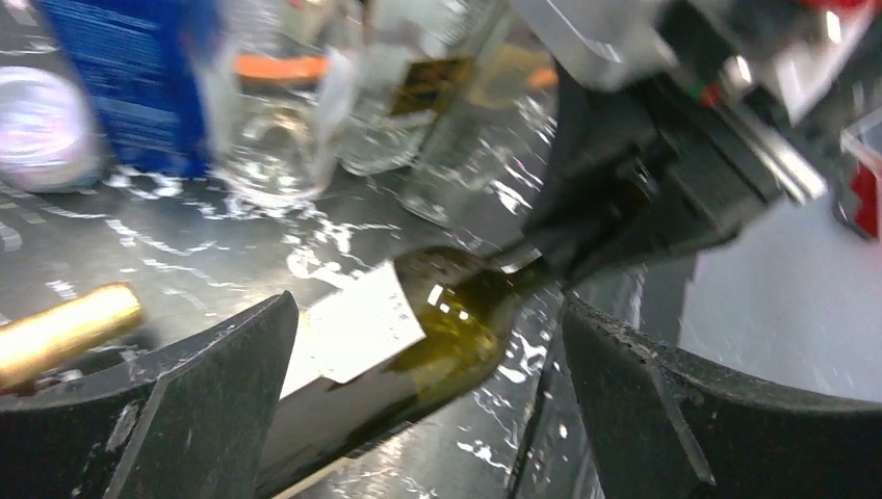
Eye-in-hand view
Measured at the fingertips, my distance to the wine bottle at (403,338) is four centimetres.
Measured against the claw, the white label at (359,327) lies left.
